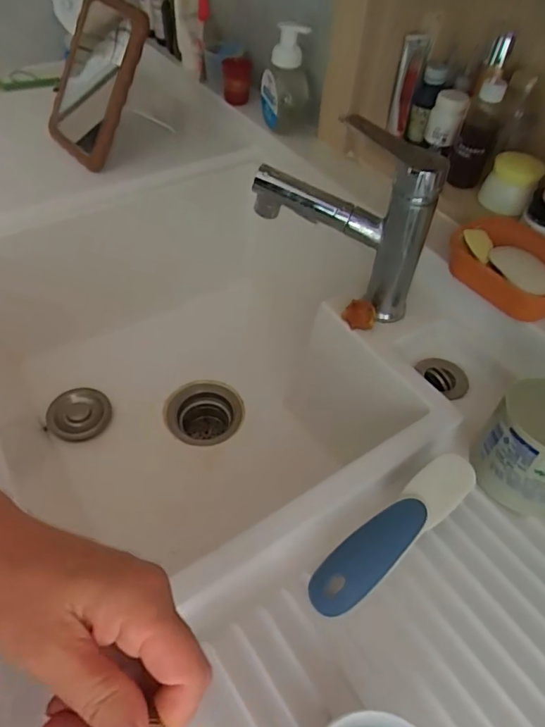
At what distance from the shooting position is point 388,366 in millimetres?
520

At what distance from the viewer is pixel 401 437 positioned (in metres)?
0.451

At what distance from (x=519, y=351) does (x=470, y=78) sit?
0.367 m

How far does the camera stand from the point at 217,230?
0.734m

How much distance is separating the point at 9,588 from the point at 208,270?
1.958 feet

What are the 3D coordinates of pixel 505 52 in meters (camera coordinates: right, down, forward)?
(0.274, -0.366, 0.577)

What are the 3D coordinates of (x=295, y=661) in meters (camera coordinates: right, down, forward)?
(0.016, 0.212, 0.349)

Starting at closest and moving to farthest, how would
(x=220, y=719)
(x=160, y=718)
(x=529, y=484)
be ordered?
(x=160, y=718) < (x=220, y=719) < (x=529, y=484)

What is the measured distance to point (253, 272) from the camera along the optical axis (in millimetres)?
749

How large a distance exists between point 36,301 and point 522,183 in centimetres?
66.6

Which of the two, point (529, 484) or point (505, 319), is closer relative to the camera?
point (529, 484)

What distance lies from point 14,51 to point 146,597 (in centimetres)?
111.3

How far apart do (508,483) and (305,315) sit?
1.356 ft

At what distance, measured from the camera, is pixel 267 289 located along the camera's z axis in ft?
2.513

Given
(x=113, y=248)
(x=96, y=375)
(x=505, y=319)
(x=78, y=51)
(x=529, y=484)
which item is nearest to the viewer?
(x=529, y=484)

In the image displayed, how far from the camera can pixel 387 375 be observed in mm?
521

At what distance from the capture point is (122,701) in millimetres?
192

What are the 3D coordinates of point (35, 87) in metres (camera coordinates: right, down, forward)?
(-0.422, -0.493, 0.874)

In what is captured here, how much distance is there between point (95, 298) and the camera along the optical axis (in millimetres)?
748

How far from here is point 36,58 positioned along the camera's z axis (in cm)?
94.4

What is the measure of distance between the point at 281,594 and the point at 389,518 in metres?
0.101

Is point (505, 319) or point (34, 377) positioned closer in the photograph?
point (505, 319)

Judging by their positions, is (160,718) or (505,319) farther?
(505,319)
